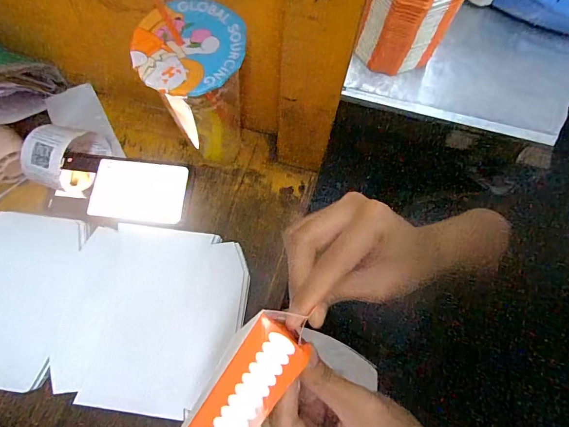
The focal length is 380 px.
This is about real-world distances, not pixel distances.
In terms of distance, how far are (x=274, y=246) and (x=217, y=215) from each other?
0.242 ft

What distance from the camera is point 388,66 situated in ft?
1.678

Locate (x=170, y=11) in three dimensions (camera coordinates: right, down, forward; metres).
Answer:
(-0.093, -0.164, 0.303)

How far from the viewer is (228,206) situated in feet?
1.439

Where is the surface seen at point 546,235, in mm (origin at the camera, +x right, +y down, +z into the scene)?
(247, 21, 385)

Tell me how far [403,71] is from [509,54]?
146 mm

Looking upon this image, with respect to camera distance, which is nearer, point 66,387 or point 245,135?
point 66,387

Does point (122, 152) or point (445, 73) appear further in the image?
point (445, 73)

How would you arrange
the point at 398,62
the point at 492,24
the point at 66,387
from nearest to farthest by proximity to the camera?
the point at 66,387
the point at 398,62
the point at 492,24

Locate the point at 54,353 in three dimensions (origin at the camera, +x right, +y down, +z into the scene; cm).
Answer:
(-23.4, 14.3, 37.1)

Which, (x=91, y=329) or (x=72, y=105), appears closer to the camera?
(x=91, y=329)

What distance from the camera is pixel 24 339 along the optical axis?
0.373 m

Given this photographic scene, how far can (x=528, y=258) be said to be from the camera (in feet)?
1.287

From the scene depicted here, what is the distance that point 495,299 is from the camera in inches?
15.64

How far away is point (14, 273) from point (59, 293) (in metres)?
0.054

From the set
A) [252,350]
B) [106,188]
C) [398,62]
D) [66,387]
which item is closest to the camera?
[252,350]

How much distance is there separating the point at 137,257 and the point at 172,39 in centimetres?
22.7

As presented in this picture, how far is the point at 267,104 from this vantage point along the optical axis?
18.27 inches

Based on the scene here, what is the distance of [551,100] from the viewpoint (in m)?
0.510

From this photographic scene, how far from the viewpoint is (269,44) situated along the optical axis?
1.406 ft

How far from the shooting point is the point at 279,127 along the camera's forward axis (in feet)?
1.534

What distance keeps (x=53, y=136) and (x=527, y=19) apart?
24.93 inches

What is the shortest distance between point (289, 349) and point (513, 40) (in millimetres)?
558
